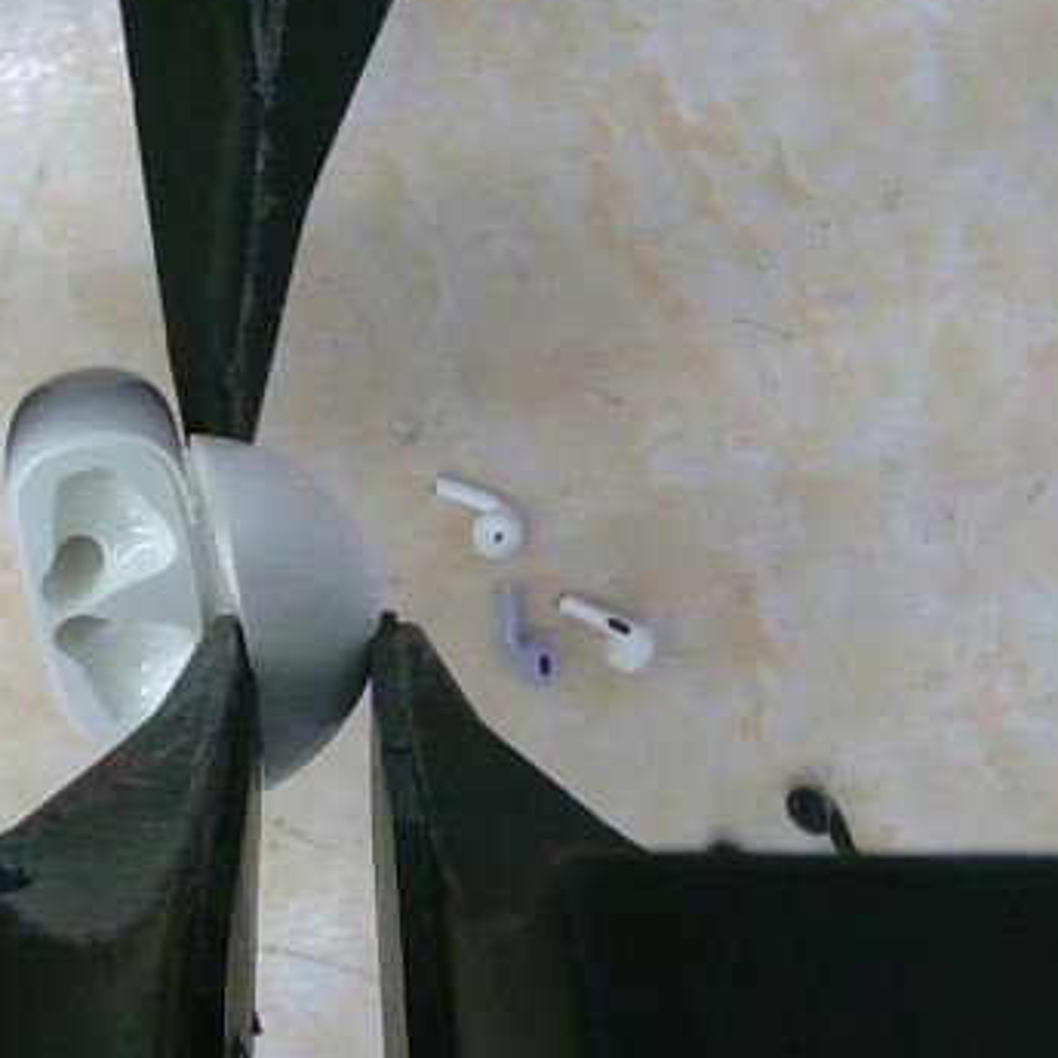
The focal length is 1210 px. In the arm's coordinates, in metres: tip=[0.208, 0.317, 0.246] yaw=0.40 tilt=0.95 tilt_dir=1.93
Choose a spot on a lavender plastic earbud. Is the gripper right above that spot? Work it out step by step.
Lavender plastic earbud: pixel (530, 656)
Spot straight below the gripper: (332, 644)
Gap right in the picture ≈ 0.071 m
Gap up in the picture ≈ -0.017 m
Picture right, in the arm's axes = (cos(yaw), sin(yaw)) = (cos(0.40), sin(0.40)) = (0.921, 0.389)
Picture up, in the arm's axes = (-sin(yaw), cos(yaw)) = (-0.389, 0.921)
Move = gap right × picture right + gap up × picture up = 0.071 × (0.921, 0.389) + (-0.017) × (-0.389, 0.921) = (0.072, 0.012) m
Goal = tip + move = (0.208, 0.317) + (0.072, 0.012) = (0.280, 0.329) m
Length of the move = √(0.072² + 0.012²) = 0.073 m
Lined up (within 0.02 m)? 0.073 ≥ 0.02, so no
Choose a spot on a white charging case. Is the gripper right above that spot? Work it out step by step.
White charging case: pixel (155, 533)
Spot straight below the gripper: (332, 644)
Gap right in the picture ≈ -0.021 m
Gap up in the picture ≈ 0.013 m
Picture right, in the arm's axes = (cos(yaw), sin(yaw)) = (cos(0.40), sin(0.40)) = (0.921, 0.389)
Picture up, in the arm's axes = (-sin(yaw), cos(yaw)) = (-0.389, 0.921)
Move = gap right × picture right + gap up × picture up = -0.021 × (0.921, 0.389) + 0.013 × (-0.389, 0.921) = (-0.024, 0.004) m
Goal = tip + move = (0.208, 0.317) + (-0.024, 0.004) = (0.184, 0.321) m
Length of the move = √((-0.024)² + 0.004²) = 0.024 m
Lined up (within 0.02 m)? 0.024 ≥ 0.02, so no
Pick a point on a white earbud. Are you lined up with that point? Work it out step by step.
White earbud: pixel (496, 533)
Spot straight below the gripper: (332, 644)
Gap right in the picture ≈ 0.061 m
Gap up in the picture ≈ 0.021 m
Picture right, in the arm's axes = (cos(yaw), sin(yaw)) = (cos(0.40), sin(0.40)) = (0.921, 0.389)
Picture up, in the arm's axes = (-sin(yaw), cos(yaw)) = (-0.389, 0.921)
Move = gap right × picture right + gap up × picture up = 0.061 × (0.921, 0.389) + 0.021 × (-0.389, 0.921) = (0.048, 0.043) m
Goal = tip + move = (0.208, 0.317) + (0.048, 0.043) = (0.256, 0.360) m
Length of the move = √(0.048² + 0.043²) = 0.064 m
Lined up (within 0.02 m)? 0.064 ≥ 0.02, so no
